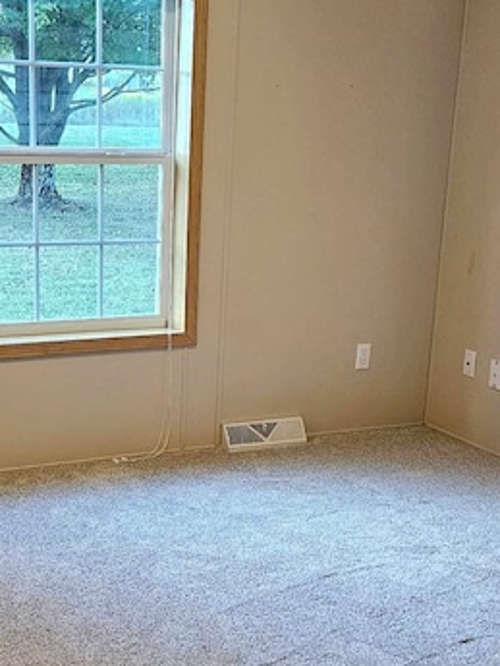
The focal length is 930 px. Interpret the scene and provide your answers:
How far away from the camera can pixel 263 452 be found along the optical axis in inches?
159

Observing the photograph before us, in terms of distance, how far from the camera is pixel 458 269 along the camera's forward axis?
4.31 metres

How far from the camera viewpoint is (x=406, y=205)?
4.27 meters

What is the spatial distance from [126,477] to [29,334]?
2.30ft

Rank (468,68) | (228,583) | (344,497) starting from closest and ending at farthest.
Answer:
(228,583) → (344,497) → (468,68)

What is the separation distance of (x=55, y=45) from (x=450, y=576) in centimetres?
241

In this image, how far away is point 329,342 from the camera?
13.9ft

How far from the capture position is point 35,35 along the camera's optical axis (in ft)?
11.7

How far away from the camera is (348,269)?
4207mm

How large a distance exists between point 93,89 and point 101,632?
85.1 inches

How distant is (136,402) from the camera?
12.7 feet

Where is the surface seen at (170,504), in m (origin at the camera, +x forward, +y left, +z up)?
(3.38, 0.29, -0.64)

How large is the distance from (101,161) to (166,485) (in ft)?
4.29

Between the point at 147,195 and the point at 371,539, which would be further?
the point at 147,195

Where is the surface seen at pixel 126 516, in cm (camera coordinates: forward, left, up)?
(325, 44, -66)

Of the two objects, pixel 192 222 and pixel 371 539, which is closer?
pixel 371 539

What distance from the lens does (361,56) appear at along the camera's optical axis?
4046 millimetres

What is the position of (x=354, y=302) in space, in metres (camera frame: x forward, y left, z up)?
(4.25, -0.46, 0.13)

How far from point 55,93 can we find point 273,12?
3.08ft

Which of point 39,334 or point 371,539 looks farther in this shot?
point 39,334

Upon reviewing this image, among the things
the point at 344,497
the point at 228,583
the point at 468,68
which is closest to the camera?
the point at 228,583

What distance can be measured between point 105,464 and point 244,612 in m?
1.34

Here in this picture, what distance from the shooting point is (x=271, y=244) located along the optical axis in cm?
401
